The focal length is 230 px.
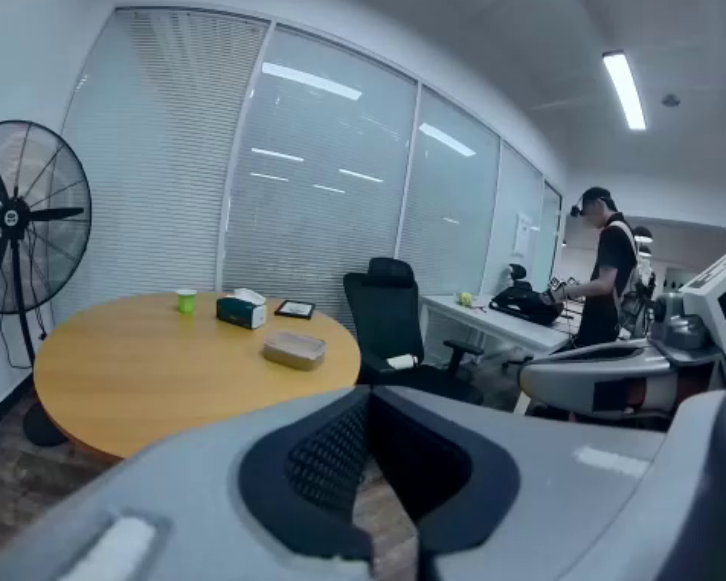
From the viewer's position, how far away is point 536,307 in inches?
53.33

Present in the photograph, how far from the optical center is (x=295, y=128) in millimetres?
1093

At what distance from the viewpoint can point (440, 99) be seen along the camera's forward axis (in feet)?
4.769

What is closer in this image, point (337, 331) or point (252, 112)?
point (337, 331)

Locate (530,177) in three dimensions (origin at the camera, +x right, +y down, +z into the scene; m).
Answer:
(2.037, -1.352, 2.247)

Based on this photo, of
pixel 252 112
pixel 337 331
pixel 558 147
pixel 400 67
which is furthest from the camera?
pixel 558 147

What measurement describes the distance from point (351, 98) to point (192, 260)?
52.68 inches

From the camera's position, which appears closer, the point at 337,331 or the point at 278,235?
the point at 337,331

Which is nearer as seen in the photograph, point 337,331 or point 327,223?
point 337,331

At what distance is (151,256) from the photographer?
936 mm

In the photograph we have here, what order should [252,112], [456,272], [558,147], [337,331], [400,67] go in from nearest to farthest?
[337,331] < [252,112] < [400,67] < [456,272] < [558,147]

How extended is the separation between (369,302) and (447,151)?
1.369 meters

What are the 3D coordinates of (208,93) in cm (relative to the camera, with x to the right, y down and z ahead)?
(-81.9, -102.0, 83.0)

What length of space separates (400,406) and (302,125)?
1457mm

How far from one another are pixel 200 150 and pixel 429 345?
213.7 cm

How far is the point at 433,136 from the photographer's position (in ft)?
4.948

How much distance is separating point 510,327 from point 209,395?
4.477ft

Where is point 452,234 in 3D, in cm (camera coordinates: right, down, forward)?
(73.8, -46.3, 179.4)

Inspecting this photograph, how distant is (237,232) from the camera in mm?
1115

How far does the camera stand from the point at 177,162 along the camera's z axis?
0.876 meters

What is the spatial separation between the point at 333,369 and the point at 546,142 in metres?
3.857

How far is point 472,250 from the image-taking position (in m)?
1.957

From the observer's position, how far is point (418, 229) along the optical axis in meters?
1.629
